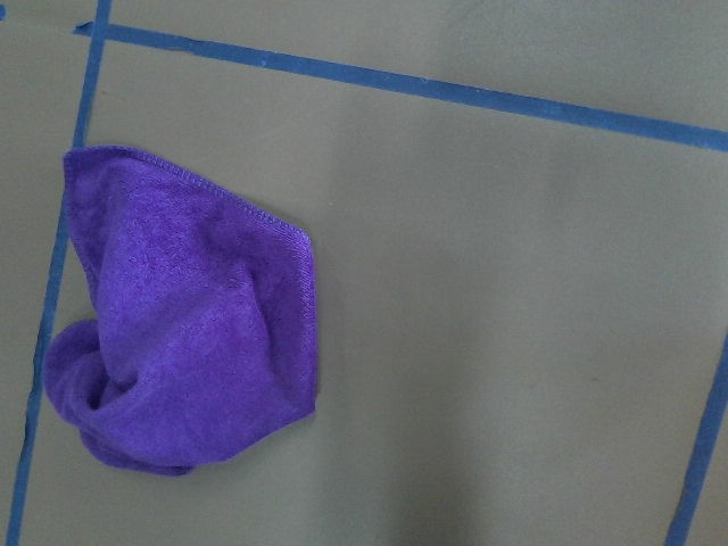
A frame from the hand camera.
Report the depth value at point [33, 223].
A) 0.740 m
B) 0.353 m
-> B
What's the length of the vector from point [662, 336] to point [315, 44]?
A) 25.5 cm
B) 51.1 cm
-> A
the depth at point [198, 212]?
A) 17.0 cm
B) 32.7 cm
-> B
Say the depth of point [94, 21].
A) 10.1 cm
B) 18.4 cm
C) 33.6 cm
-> C
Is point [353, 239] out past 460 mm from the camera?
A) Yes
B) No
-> B
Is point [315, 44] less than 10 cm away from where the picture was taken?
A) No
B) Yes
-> A
